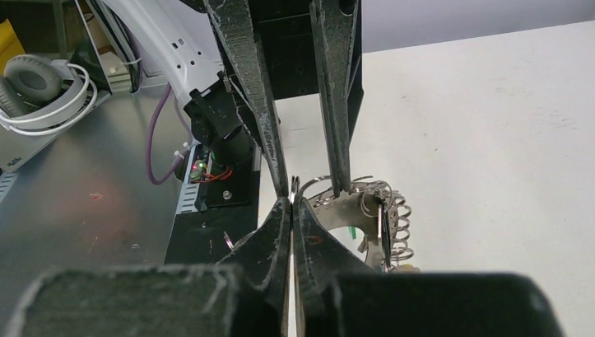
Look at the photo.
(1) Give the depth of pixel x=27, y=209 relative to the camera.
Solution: roughly 58 centimetres
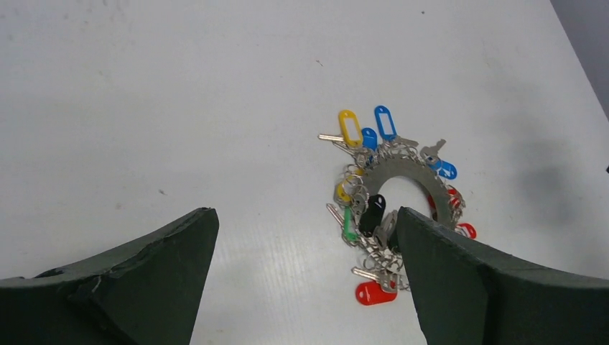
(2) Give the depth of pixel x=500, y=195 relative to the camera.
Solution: roughly 43 centimetres
